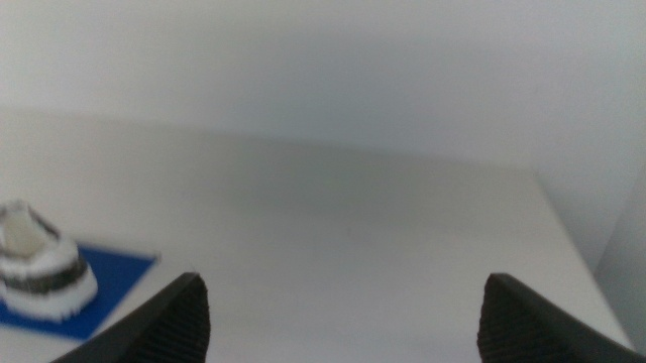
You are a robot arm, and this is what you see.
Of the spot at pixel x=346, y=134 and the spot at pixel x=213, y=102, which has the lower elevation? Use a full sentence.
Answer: The one that's lower is the spot at pixel x=346, y=134.
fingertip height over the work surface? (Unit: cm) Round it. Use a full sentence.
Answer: The fingertips are 17 centimetres off the work surface.
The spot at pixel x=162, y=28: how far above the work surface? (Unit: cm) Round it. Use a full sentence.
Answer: Measured up from the work surface, the spot at pixel x=162, y=28 is at 15 centimetres.
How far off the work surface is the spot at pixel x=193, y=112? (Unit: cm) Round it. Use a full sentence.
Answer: The spot at pixel x=193, y=112 is 3 centimetres above the work surface.
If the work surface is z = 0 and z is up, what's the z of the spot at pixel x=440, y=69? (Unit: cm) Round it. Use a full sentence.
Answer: The spot at pixel x=440, y=69 is 12 centimetres above the work surface.
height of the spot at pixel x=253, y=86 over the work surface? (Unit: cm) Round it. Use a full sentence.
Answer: Measured up from the work surface, the spot at pixel x=253, y=86 is at 8 centimetres.
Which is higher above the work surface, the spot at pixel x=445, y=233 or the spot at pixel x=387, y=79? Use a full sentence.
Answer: Of the spot at pixel x=445, y=233 and the spot at pixel x=387, y=79, the spot at pixel x=387, y=79 is higher.
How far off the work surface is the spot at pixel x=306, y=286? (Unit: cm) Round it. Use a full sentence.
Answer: Relative to the work surface, the height of the spot at pixel x=306, y=286 is 0 centimetres.
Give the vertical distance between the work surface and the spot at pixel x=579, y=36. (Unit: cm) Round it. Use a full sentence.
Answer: Measured up from the work surface, the spot at pixel x=579, y=36 is at 17 centimetres.
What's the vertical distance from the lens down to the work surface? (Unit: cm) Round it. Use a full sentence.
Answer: The lens's height over the work surface is 26 centimetres.
